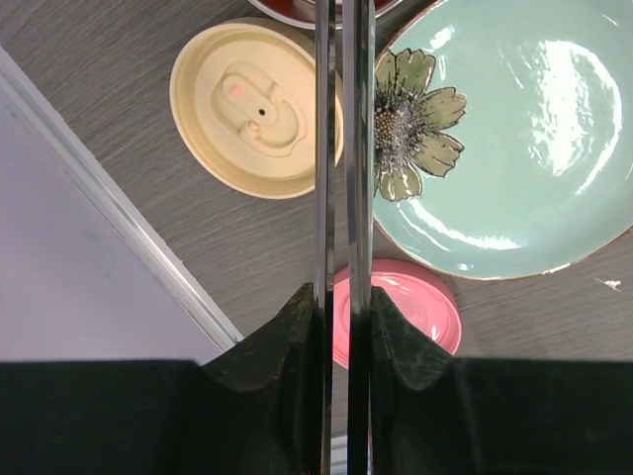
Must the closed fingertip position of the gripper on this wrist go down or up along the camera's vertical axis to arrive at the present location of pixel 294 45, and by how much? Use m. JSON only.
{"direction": "up", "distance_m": 0.127}

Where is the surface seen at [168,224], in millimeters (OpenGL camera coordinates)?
(-124, 11, -371)

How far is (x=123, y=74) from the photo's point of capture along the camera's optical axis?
30.9 cm

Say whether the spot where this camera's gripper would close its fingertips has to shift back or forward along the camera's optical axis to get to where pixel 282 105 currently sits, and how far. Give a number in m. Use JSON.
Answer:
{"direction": "forward", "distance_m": 0.131}

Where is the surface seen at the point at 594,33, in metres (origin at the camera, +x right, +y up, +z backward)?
(0.151, 0.111, -0.220)

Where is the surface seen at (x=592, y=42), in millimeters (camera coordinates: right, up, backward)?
(152, 107, -223)

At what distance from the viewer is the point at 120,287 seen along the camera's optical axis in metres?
0.430

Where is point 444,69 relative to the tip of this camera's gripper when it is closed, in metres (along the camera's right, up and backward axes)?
(0.069, 0.119, -0.102)

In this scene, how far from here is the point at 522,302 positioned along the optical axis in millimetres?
338

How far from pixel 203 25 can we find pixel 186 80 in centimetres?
3.8

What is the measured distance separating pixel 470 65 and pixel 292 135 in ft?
0.395

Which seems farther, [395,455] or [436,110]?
[436,110]

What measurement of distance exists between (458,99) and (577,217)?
114mm

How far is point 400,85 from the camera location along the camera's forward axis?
0.842ft

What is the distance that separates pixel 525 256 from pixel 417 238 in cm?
7.8

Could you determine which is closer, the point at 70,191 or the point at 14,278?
the point at 14,278

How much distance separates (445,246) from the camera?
1.008 ft

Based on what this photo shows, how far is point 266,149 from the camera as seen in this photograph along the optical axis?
30.2 centimetres

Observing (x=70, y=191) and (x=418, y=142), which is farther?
(x=70, y=191)

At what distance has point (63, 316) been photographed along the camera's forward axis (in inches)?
14.73

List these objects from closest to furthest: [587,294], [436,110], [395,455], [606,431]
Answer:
[606,431] < [395,455] < [436,110] < [587,294]

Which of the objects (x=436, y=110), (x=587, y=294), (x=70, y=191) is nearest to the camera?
(x=436, y=110)

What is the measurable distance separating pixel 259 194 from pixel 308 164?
0.043 m

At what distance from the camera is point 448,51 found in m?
0.245

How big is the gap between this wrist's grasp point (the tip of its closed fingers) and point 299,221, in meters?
0.197

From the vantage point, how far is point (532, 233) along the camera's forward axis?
0.950ft

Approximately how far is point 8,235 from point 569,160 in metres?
0.424
